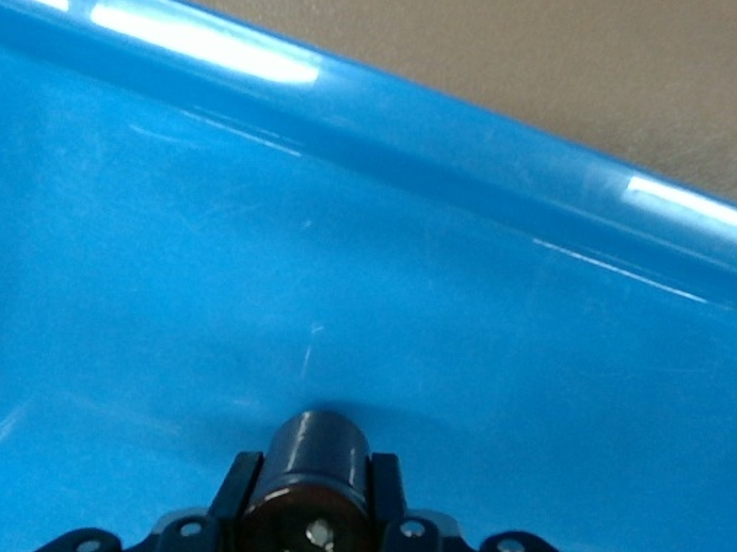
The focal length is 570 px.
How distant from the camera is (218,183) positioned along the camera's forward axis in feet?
0.511

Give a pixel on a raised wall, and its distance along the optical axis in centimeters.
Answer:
(361, 92), 12.3 centimeters

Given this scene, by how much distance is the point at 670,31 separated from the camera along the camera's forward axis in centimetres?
14.7

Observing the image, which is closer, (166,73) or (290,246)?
(166,73)

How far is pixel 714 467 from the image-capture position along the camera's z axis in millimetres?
176

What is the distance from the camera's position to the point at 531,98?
151 millimetres

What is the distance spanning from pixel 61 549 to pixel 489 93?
5.67 inches

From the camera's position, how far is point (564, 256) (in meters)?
0.160

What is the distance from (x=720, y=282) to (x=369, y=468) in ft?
0.346

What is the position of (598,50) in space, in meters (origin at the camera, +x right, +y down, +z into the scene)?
(0.059, -0.058, 0.148)

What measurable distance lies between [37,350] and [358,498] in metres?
0.111

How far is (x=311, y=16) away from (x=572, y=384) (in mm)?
127

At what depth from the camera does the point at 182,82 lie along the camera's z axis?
13.3 cm

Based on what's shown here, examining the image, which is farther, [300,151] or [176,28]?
[300,151]

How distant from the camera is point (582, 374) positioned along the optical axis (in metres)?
0.169

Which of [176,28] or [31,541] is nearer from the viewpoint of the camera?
[176,28]

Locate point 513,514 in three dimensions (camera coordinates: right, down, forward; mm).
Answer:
(47, 78, 182)

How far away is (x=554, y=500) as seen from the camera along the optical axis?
0.591 feet
